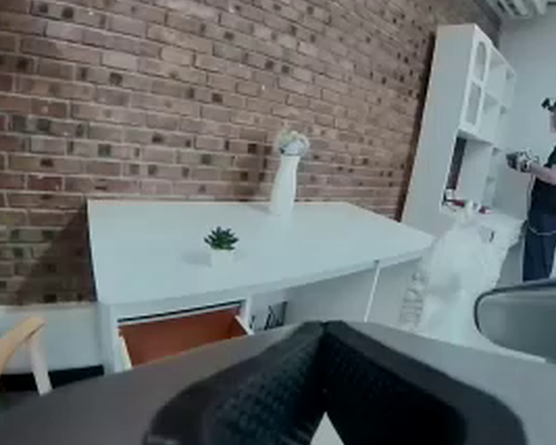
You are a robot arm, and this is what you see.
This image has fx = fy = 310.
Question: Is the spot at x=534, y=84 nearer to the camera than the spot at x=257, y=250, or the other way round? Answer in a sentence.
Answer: Between the spot at x=257, y=250 and the spot at x=534, y=84, the one that comes first in depth is the spot at x=257, y=250.

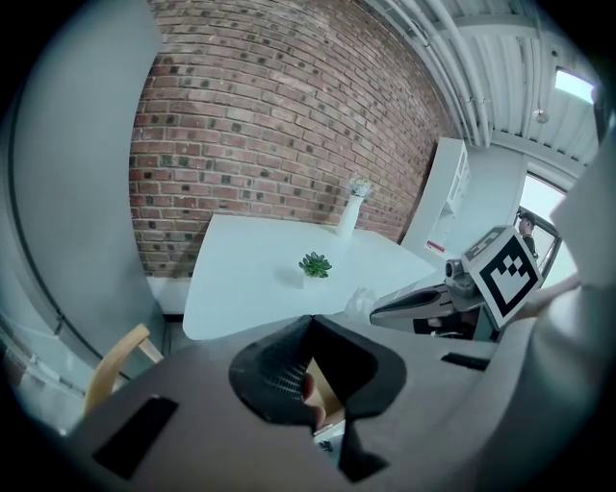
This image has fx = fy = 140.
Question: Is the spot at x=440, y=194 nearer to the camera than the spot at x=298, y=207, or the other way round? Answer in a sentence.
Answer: Between the spot at x=298, y=207 and the spot at x=440, y=194, the one that comes first in depth is the spot at x=298, y=207.

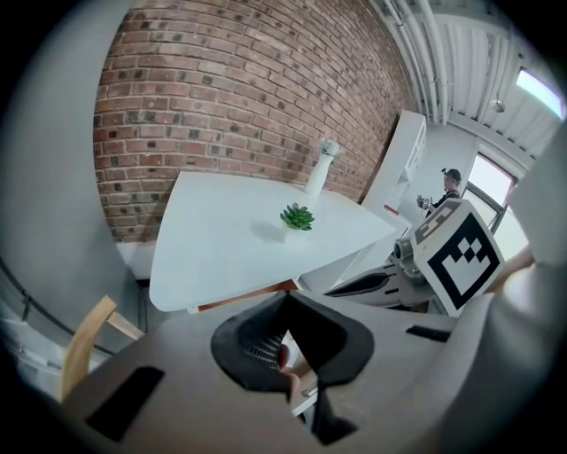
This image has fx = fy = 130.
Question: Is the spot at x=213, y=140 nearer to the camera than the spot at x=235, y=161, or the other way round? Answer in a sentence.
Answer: Between the spot at x=235, y=161 and the spot at x=213, y=140, the one that comes first in depth is the spot at x=213, y=140.

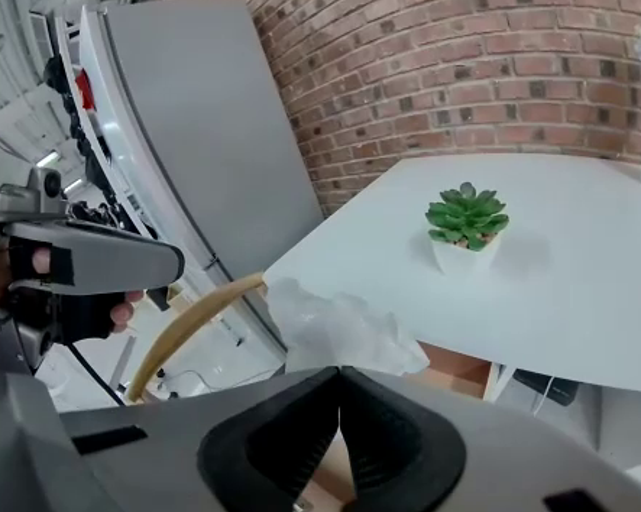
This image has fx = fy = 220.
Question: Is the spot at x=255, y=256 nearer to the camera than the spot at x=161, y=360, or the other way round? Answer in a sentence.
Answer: Between the spot at x=161, y=360 and the spot at x=255, y=256, the one that comes first in depth is the spot at x=161, y=360.

